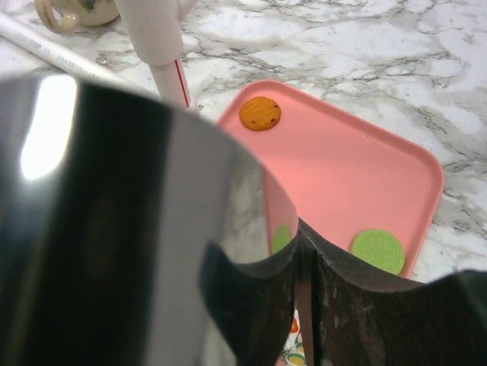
Question: To put the pink tray at (352,177) at the orange cookie, which way in the frame must it move? Answer with up or down. Format: JSON
Answer: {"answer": "up"}

Question: Quick one: the orange cookie wider than 8 centimetres? Format: JSON
Answer: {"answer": false}

Question: The orange cookie is where the pink tray at (352,177) has to end up. Which way does it move, left or right? Format: JSON
Answer: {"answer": "left"}

